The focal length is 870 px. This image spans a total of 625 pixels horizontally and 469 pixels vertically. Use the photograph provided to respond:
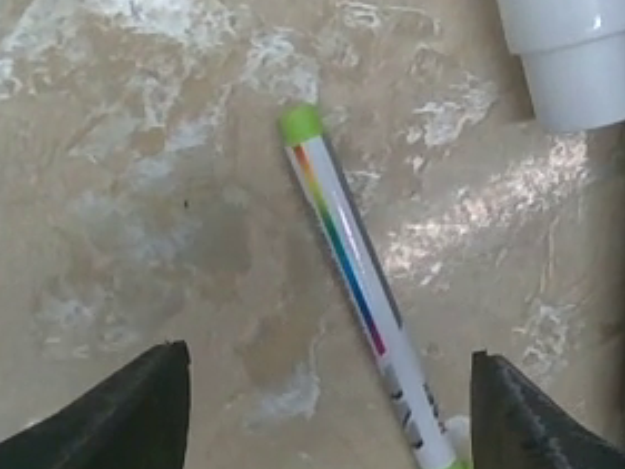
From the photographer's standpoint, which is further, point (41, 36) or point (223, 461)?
point (223, 461)

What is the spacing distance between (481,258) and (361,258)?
0.112 feet

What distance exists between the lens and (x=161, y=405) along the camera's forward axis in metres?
0.125

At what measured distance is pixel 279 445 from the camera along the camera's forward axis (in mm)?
227

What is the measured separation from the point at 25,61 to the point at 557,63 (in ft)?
0.405

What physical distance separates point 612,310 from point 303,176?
9.3cm

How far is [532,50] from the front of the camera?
200mm

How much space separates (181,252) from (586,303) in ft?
0.352

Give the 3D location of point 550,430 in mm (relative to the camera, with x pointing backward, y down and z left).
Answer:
(-106, 24, -29)

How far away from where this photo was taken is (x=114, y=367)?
0.220m

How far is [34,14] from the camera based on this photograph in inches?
8.04

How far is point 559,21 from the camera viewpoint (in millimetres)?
193

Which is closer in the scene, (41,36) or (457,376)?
(41,36)

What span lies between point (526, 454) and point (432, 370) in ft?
0.410

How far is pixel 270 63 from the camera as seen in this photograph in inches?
8.30

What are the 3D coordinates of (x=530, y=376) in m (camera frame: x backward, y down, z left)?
(-0.231, 0.038, -0.059)

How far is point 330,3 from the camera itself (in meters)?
0.210

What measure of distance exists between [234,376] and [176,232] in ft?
0.131

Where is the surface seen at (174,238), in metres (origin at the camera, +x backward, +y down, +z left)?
(-0.216, 0.001, 0.033)

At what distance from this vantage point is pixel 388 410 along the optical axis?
0.751 feet
